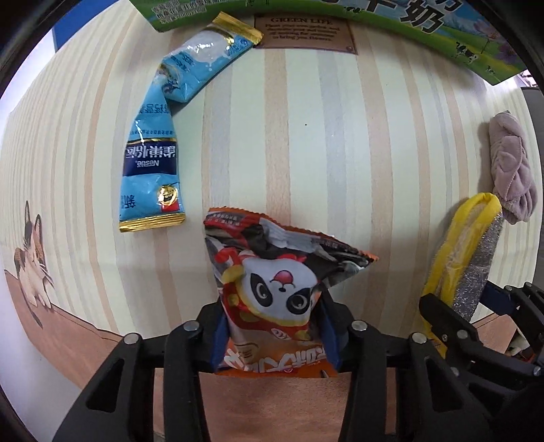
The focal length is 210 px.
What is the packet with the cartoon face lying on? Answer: It is lying on a striped surface with a brown border.
Assess if the point at (320, 87) is at a larger distance from the camera than the orange panda snack bag at (272, 282). Answer: Yep.
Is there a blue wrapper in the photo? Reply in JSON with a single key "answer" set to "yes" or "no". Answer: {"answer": "yes"}
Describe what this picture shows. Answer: Black gripper fingers reach toward an orange-red packet with a cartoon panda-like face on a striped surface, with a blue wrapper, a yellow and grey wrapper, a greyish-purple item and a green printed object around it.
Looking at this photo, what's the depth of the striped table mat at (306, 152)? [inches] Answer: 5 inches.
